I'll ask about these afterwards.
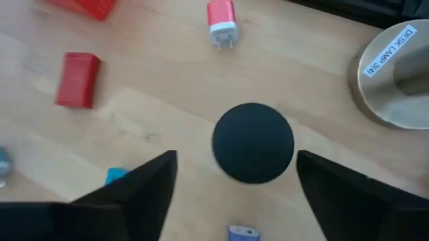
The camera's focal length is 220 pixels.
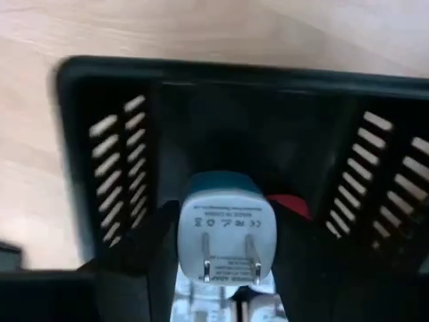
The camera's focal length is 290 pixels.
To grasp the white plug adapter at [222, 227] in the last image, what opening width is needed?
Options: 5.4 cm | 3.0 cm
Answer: 3.0 cm
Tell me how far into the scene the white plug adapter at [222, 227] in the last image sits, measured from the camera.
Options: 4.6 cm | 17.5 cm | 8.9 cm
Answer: 8.9 cm
